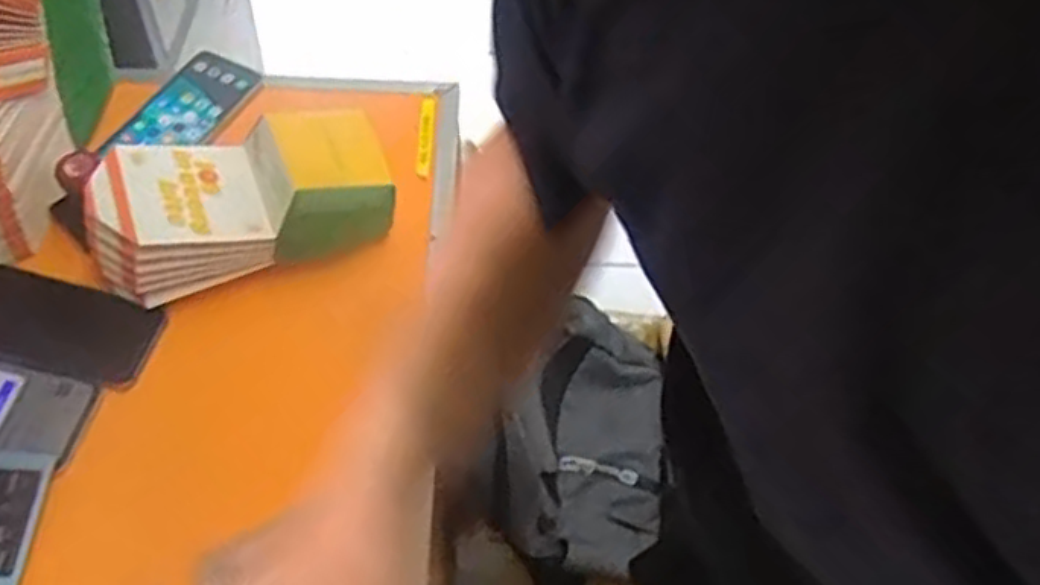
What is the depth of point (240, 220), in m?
0.723
